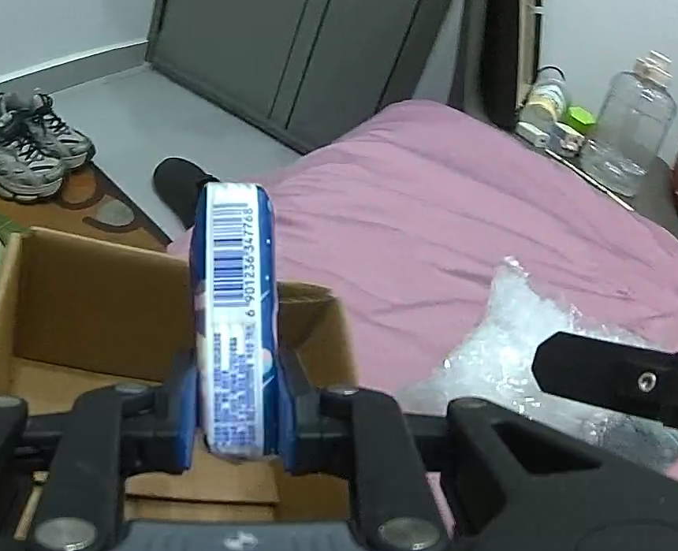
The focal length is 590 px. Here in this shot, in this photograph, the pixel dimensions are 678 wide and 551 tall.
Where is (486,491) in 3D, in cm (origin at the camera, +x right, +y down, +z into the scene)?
(2.2, 3.1, 8.0)

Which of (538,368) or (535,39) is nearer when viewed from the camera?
(538,368)

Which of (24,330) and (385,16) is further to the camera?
(385,16)

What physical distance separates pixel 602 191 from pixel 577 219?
0.131 meters

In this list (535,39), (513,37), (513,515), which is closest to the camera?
(513,515)

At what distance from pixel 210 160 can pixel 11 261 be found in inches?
46.32

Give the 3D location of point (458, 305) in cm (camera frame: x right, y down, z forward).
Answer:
(9.5, 2.4, 46.0)

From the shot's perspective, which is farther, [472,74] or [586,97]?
[586,97]

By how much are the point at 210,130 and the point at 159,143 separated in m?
0.162

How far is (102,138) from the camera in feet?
4.116

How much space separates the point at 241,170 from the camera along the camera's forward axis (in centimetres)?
135.5

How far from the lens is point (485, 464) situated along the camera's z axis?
8.2 centimetres

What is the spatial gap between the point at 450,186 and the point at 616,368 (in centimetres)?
47.2

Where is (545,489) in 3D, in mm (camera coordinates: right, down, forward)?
(28, 29, 72)

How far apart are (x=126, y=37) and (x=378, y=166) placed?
1.224m

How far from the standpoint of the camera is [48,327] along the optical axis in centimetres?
26.3

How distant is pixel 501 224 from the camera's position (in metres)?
0.567

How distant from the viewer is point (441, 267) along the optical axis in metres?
0.485

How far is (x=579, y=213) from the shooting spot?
65.0cm

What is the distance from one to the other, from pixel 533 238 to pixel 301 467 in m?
0.516

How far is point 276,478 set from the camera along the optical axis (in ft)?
0.961

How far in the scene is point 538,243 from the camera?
0.568m

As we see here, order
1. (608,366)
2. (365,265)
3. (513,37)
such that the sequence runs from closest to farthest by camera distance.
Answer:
(608,366), (365,265), (513,37)
